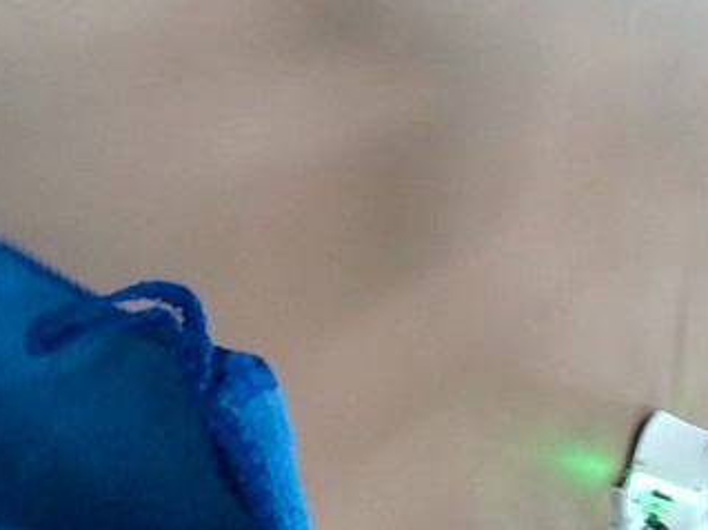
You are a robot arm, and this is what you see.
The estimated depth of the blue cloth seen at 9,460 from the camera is 8.3 in.
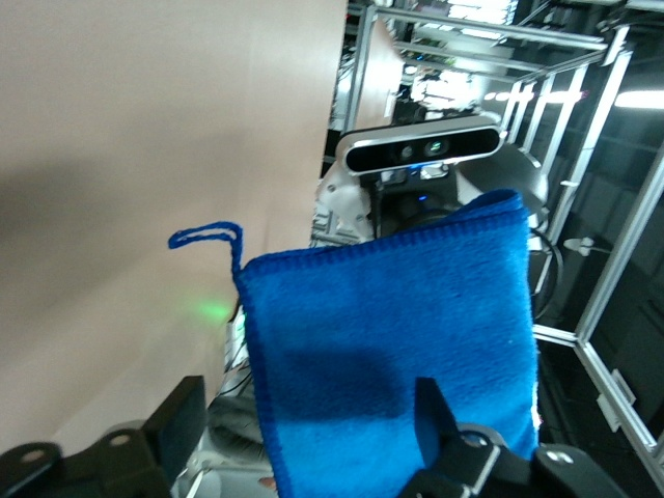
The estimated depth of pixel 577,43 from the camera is 62.7 in.
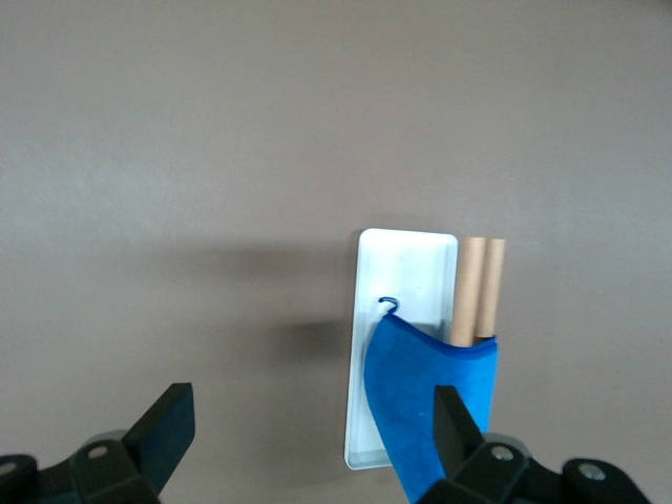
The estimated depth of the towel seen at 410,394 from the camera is 12.7 in.
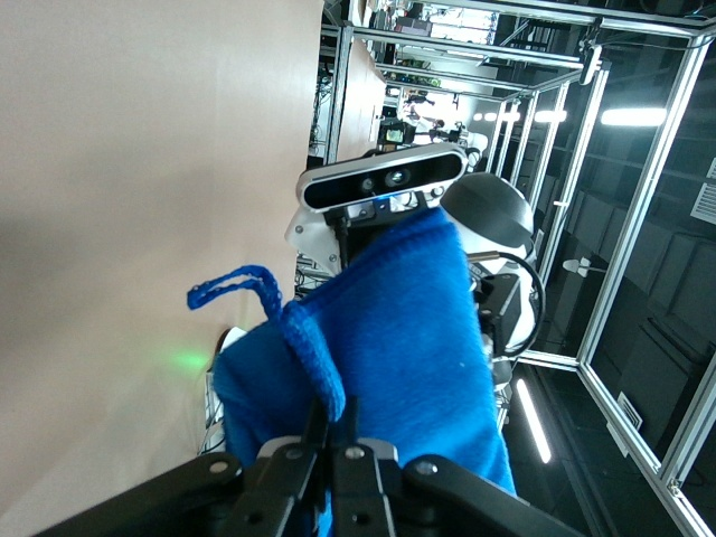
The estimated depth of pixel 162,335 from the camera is 29.2 in.
